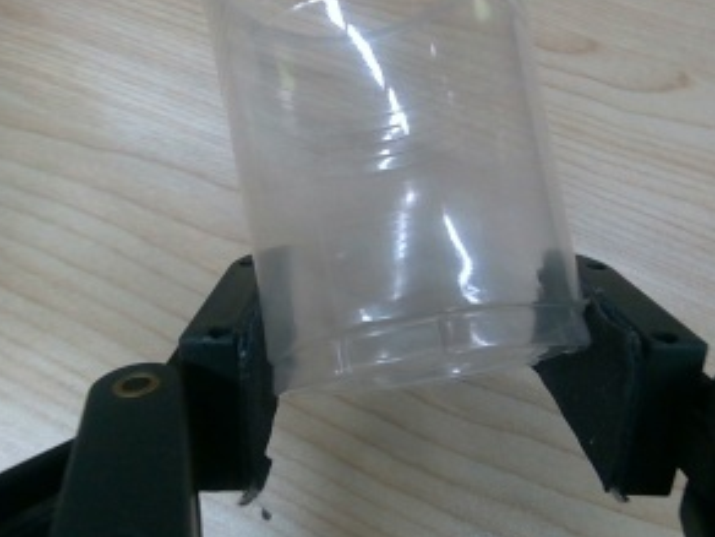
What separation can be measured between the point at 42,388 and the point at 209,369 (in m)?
0.100

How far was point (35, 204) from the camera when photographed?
0.523 ft

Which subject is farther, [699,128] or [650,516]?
[699,128]

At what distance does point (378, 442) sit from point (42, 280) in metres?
0.107

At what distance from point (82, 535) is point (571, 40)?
19.7 centimetres

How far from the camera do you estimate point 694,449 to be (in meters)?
0.071

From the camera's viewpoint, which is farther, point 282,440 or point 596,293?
point 282,440

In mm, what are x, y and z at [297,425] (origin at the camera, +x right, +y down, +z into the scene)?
(-16, 43, 146)

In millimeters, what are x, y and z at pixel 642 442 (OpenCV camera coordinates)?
(41, 25, 75)

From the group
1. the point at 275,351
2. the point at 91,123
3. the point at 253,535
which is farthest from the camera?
the point at 91,123

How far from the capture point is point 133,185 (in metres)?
0.162

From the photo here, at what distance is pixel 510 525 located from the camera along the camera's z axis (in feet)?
0.463

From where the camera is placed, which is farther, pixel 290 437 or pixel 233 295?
pixel 290 437

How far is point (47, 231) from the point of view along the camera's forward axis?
0.157 m

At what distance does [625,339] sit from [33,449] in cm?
14.6

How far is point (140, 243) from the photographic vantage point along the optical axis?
0.157 meters

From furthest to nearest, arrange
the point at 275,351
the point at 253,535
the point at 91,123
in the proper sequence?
1. the point at 91,123
2. the point at 253,535
3. the point at 275,351

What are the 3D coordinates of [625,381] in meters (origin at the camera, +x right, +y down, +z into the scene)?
(0.038, 0.016, 0.075)

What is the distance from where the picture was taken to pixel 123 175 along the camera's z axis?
0.535 feet

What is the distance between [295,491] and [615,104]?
158 millimetres

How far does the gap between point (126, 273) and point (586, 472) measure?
14.2 centimetres

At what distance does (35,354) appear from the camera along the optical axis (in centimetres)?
14.8

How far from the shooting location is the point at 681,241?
0.540 feet
